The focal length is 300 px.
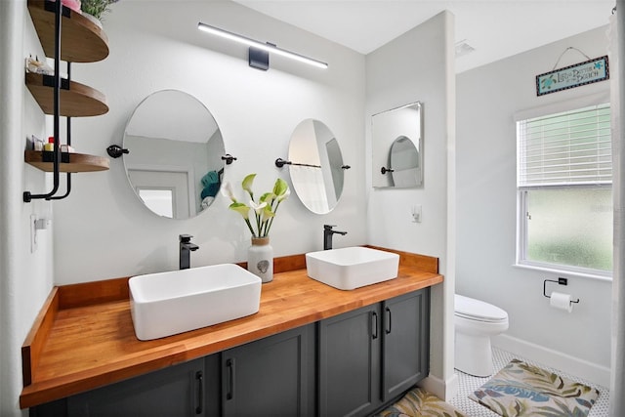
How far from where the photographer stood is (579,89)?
2.24 metres

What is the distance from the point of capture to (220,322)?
3.96 ft

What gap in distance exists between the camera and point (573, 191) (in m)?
2.36

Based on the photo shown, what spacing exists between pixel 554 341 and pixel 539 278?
485 mm

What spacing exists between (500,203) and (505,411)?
162 cm

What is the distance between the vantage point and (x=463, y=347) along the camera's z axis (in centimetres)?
232

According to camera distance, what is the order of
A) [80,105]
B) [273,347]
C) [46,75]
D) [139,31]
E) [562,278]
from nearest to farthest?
[46,75], [80,105], [273,347], [139,31], [562,278]

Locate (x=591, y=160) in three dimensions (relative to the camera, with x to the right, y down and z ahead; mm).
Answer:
(2101, -361, 2258)

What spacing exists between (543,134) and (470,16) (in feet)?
3.92

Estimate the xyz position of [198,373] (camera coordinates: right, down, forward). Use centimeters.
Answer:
(-42, 61, 112)

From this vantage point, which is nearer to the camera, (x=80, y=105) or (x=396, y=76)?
(x=80, y=105)

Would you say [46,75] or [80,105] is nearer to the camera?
[46,75]

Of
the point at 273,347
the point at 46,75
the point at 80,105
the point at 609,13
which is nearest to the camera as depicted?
the point at 46,75

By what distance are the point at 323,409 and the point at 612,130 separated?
6.30 feet

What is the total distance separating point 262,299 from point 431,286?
117 centimetres

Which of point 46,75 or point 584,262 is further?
point 584,262

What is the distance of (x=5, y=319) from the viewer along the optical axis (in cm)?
74

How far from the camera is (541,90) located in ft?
7.98

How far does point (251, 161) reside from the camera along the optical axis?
1.91m

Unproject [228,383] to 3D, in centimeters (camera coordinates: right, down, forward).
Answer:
(-33, 69, 118)

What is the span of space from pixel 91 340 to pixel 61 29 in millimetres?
1039

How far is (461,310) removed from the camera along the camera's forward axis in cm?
233

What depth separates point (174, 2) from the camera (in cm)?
162
